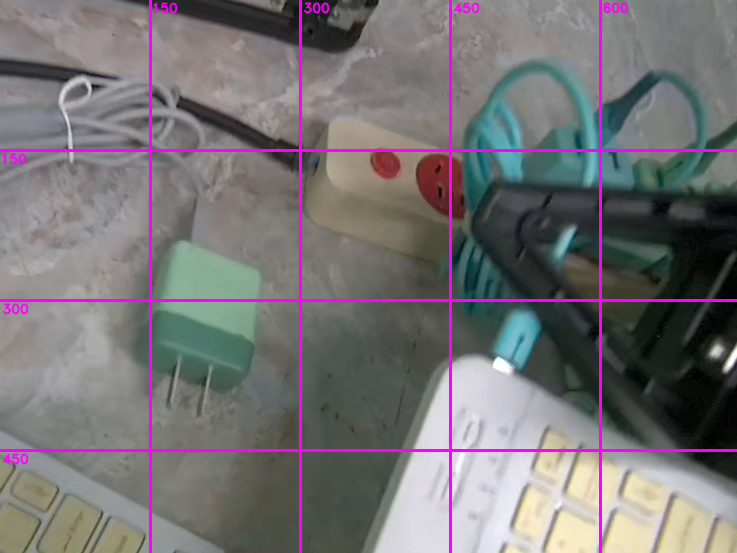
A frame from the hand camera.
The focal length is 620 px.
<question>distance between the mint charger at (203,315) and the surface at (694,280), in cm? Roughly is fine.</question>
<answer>Just about 16 cm.</answer>
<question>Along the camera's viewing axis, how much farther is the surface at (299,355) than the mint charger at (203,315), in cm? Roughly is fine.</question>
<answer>Roughly 5 cm farther from the camera.</answer>
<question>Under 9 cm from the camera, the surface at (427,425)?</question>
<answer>no</answer>
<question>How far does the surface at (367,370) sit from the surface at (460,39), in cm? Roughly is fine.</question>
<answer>Approximately 26 cm.</answer>
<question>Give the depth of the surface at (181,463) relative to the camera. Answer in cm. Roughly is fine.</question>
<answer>Roughly 23 cm from the viewpoint.</answer>
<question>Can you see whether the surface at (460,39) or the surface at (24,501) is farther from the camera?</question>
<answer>It's the surface at (460,39).</answer>
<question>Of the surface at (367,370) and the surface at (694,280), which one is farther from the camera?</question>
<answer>The surface at (367,370), it's more distant.</answer>
